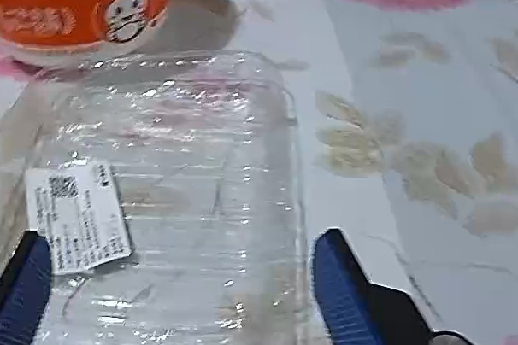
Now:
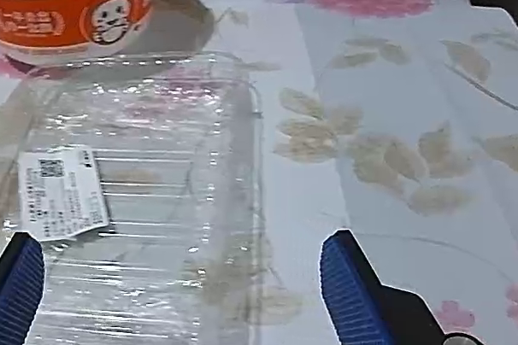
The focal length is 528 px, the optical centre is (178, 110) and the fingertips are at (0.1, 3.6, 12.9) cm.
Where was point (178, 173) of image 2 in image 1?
[206, 191]
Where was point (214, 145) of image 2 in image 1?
[245, 158]
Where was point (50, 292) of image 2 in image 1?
[66, 334]
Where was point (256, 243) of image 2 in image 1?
[300, 274]
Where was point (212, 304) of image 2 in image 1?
out of view
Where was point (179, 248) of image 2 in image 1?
[212, 281]
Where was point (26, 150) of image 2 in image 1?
[34, 165]
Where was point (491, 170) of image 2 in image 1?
out of view
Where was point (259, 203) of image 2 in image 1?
[300, 226]
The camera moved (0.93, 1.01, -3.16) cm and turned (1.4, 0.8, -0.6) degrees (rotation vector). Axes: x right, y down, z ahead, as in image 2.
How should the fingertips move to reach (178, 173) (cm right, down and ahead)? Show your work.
In image 1: (206, 191)
Lens distortion: small
Corrected for the turn = (206, 191) rotated by (-1.4, -0.8, 0.6) degrees = (198, 204)
Disparity in y = 204 - 173 = 31 px
Pixels from centre = 204 - 110 = 94 px
Depth = (focal length * move down - pixels from centre * move ahead) / disparity = (528 * 1.01 - 94 * (-3.16)) / 31 = (533.28 - (-297.04)) / 31 = 830.32 / 31 = 26.8 cm
Right of the camera = (x - centre x) * depth / focal length = (178 - 178) * 26.8 / 528 = 0.0 cm
Down from the camera = (y - centre y) * depth / focal length = (173 - 110) * 26.8 / 528 = 3.2 cm
Offset = (right, down, depth) - fingertips = (0.0, 3.2, 26.8) - (0.1, 3.6, 12.9) = (-0.1, -0.4, 13.9) cm
Would the fingertips close on that exact spot? no
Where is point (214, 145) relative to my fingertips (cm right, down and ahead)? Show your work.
In image 1: (245, 158)
Lens distortion: small
Corrected for the turn = (245, 158) rotated by (-1.4, -0.8, 0.6) degrees = (237, 172)
Disparity in y = 172 - 145 = 27 px
Pixels from centre = 172 - 110 = 62 px
Depth = (focal length * move down - pixels from centre * move ahead) / disparity = (528 * 1.01 - 62 * (-3.16)) / 27 = (533.28 - (-195.92)) / 27 = 729.2 / 27 = 27.0 cm
Right of the camera = (x - centre x) * depth / focal length = (214 - 178) * 27.0 / 528 = 1.8 cm
Down from the camera = (y - centre y) * depth / focal length = (145 - 110) * 27.0 / 528 = 1.8 cm
Offset = (right, down, depth) - fingertips = (1.8, 1.8, 27.0) - (0.1, 3.6, 12.9) = (1.7, -1.8, 14.1) cm
Would the fingertips close on that exact spot? no
